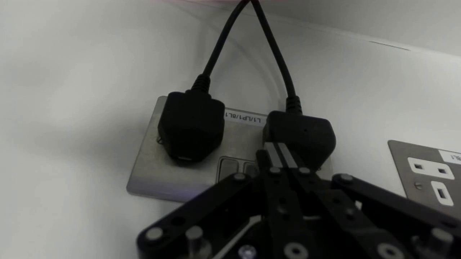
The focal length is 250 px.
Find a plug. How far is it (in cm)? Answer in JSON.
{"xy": [300, 130], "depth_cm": 17.5}
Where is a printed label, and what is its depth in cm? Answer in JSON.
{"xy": [237, 116], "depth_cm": 20.8}
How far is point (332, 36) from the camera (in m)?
0.309
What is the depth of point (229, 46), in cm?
26.5
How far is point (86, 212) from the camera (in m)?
0.147
